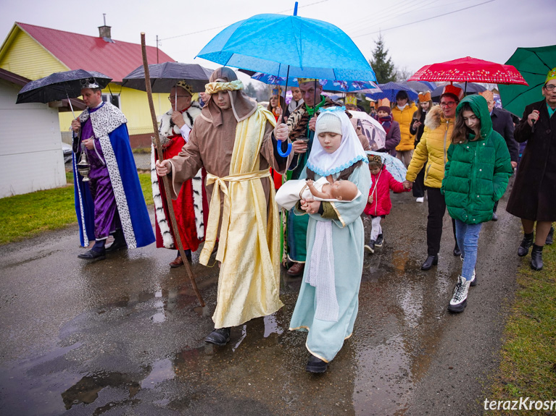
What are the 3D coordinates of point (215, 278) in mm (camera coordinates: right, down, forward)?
(-733, 835, 4881)

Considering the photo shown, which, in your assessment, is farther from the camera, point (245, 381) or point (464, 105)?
point (464, 105)

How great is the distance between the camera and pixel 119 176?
552cm

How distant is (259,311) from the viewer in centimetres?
359

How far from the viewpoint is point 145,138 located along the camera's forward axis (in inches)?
908

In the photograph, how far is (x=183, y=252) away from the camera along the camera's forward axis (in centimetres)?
373

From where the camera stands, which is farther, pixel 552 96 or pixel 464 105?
pixel 552 96

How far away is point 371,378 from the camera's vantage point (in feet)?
10.1

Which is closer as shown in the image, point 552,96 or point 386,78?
point 552,96

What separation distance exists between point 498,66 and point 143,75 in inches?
160

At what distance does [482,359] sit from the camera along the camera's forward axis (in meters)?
3.28

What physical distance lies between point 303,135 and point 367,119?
1.69m

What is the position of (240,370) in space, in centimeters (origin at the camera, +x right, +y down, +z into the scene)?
(-29, 124, 318)

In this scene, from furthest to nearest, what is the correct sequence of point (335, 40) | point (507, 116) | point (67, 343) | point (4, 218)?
point (4, 218) → point (507, 116) → point (67, 343) → point (335, 40)

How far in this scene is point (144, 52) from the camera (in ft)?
10.4

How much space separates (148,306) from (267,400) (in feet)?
6.25

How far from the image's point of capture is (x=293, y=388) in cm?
297

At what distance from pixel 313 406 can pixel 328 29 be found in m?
2.66

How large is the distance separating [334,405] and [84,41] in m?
25.5

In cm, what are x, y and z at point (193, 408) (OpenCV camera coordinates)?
(-56, 134, 278)

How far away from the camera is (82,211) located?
224 inches

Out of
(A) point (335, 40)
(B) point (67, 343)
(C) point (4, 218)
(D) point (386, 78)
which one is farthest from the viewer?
(D) point (386, 78)

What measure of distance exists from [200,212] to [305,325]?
7.98ft
